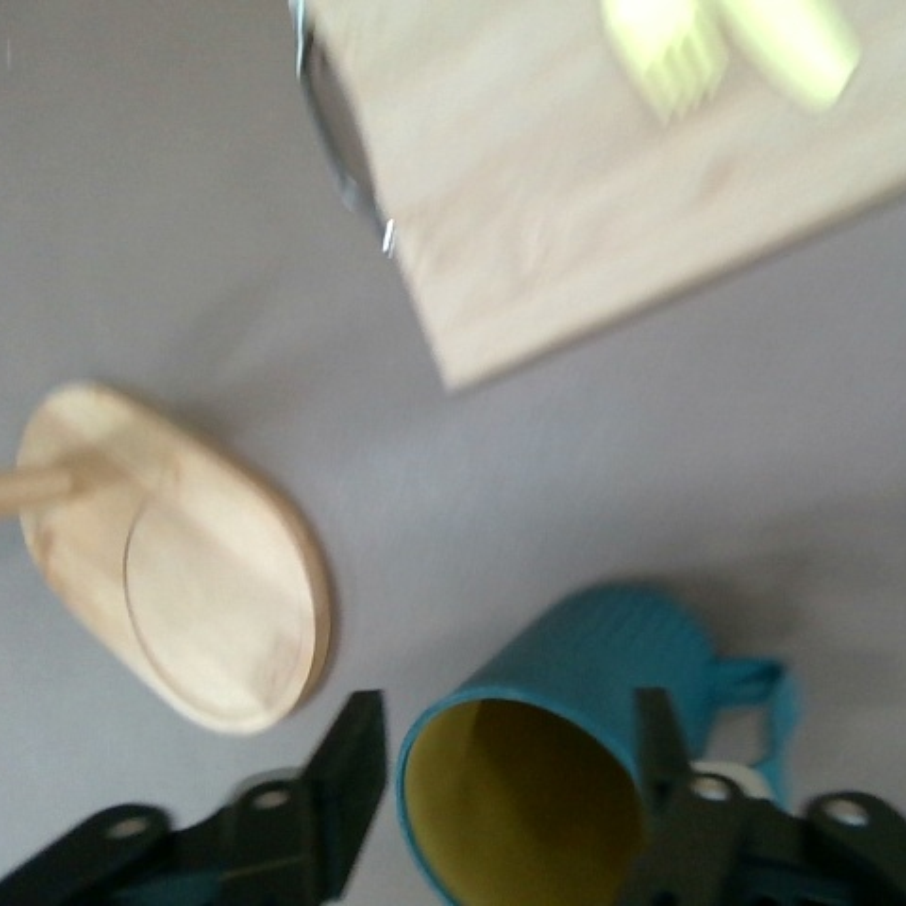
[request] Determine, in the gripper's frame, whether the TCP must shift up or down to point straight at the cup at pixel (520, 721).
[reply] down
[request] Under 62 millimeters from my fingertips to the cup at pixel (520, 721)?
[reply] no
